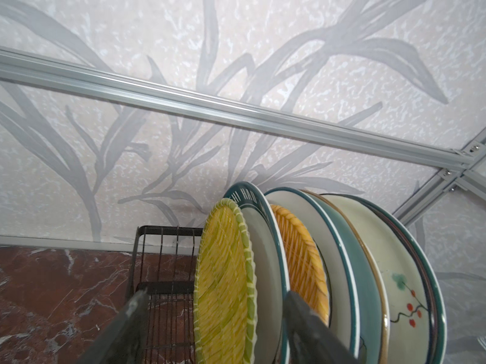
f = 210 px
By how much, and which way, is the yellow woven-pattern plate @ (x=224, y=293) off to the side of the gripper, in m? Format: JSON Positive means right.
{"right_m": 0.009}

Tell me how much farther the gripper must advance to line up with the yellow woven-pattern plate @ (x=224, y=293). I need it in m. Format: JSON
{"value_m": 0.082}

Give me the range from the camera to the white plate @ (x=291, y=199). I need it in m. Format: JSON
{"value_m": 0.222}

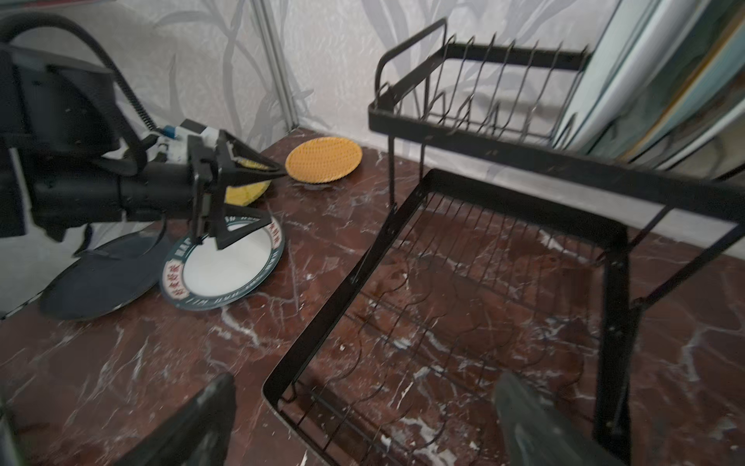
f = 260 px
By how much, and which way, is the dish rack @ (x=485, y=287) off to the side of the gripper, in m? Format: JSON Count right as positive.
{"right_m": 0.176}

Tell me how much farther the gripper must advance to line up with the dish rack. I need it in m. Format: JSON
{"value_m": 0.252}

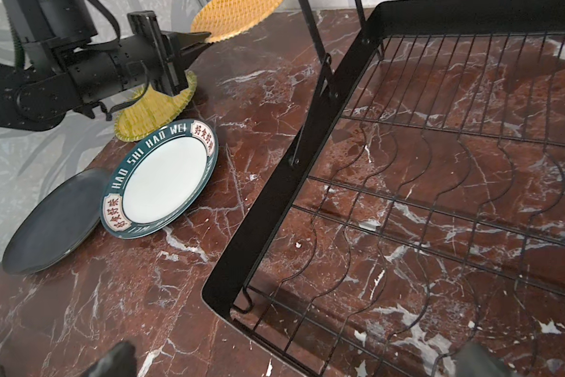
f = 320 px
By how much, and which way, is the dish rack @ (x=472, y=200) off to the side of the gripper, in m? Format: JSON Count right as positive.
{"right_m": 0.170}

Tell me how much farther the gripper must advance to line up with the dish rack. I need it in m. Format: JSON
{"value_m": 0.206}

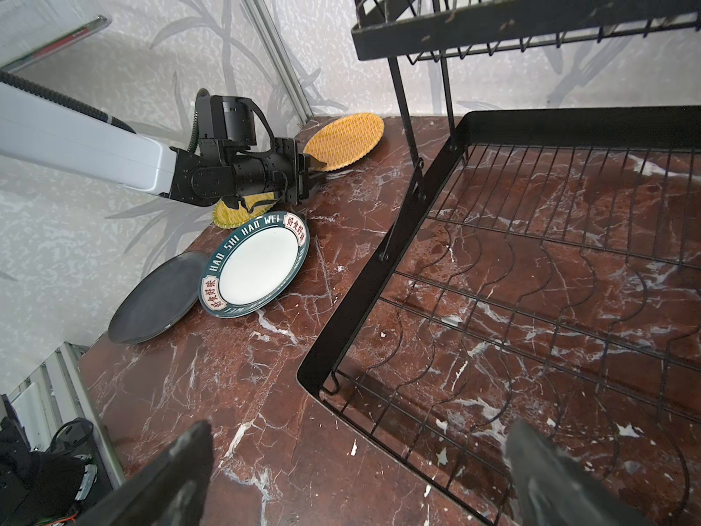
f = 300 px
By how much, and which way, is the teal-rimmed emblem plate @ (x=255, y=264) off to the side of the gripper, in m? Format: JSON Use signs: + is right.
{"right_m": -0.178}

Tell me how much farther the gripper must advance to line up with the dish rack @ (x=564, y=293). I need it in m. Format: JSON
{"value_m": 0.199}

